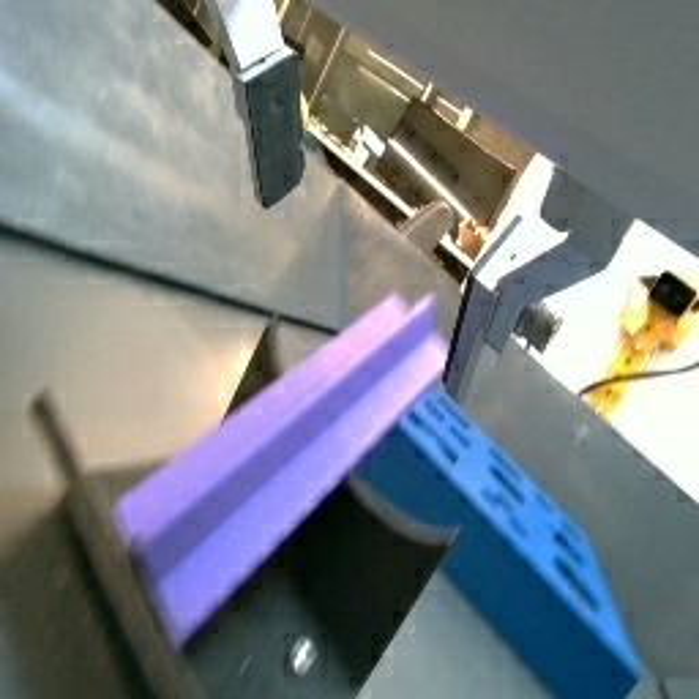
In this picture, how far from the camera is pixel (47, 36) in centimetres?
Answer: 30.7
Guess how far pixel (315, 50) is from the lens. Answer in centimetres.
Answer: 333.6
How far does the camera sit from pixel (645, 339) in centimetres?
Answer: 57.1
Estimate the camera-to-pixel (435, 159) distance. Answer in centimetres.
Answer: 258.2
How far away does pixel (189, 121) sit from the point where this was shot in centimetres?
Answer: 42.2
